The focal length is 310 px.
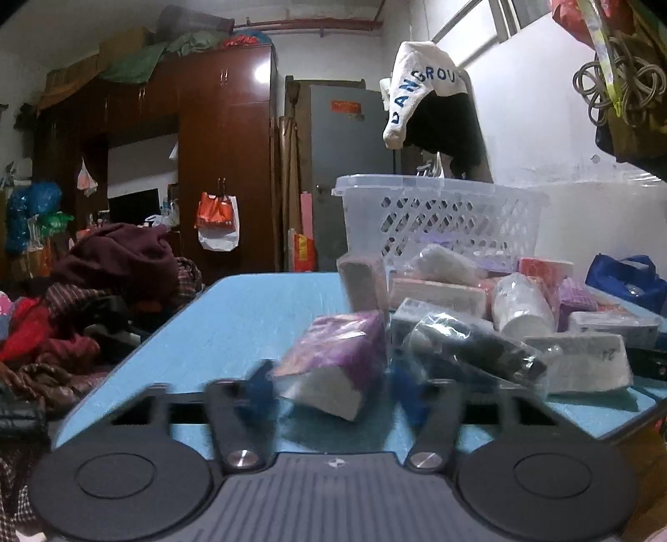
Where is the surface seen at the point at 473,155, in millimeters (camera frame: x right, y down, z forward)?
(646, -647, 1222)

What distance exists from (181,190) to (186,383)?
2470 millimetres

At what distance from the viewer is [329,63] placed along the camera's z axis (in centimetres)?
244.3

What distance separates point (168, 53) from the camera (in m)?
1.780

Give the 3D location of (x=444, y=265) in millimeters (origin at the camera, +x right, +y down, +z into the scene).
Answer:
(81, -22, 217)

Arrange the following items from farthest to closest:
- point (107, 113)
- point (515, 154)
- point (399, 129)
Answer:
point (107, 113) → point (399, 129) → point (515, 154)

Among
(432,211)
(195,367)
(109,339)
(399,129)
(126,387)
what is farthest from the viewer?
(399,129)

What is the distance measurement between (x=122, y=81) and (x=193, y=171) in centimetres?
125.8

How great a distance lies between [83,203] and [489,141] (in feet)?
10.698

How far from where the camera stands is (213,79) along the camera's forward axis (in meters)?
1.935

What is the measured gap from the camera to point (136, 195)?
2.372 m

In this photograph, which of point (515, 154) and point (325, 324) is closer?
point (325, 324)

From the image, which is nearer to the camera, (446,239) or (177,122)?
(446,239)

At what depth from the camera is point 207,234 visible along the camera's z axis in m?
2.243

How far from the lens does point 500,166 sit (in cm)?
111.4

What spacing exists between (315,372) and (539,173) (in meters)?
1.165

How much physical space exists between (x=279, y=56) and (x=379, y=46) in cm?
103.3

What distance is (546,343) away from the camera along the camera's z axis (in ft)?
0.462

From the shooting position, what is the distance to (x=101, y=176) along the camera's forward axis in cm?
234.5

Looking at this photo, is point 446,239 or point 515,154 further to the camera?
point 515,154

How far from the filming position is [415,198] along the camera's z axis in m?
0.314

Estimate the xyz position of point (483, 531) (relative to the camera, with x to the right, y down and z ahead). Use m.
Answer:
(0.026, 0.041, 0.038)

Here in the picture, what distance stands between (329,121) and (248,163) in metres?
0.853
